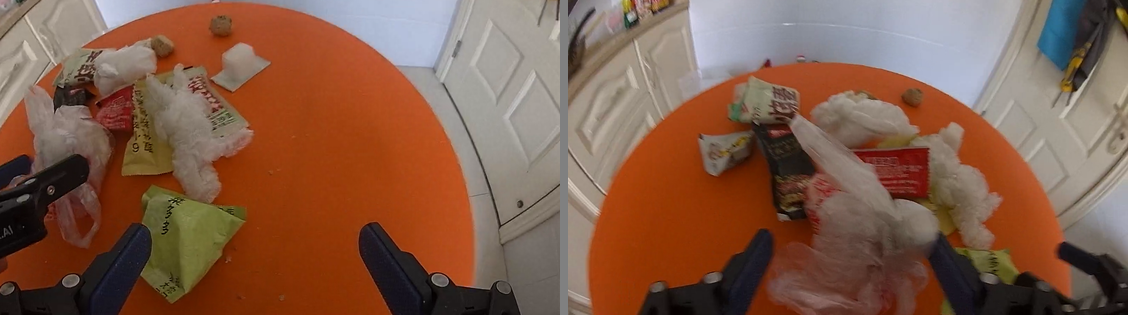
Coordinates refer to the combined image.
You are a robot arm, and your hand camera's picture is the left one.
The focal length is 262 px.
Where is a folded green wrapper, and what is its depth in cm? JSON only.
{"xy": [187, 241], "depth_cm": 11.9}
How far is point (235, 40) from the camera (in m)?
0.248
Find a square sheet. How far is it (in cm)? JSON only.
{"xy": [241, 63], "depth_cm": 20.7}
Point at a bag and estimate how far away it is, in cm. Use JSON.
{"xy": [64, 135], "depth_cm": 14.4}
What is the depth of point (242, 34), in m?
0.254
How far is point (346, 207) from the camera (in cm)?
14.3
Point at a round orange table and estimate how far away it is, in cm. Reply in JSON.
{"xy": [344, 135], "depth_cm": 17.1}
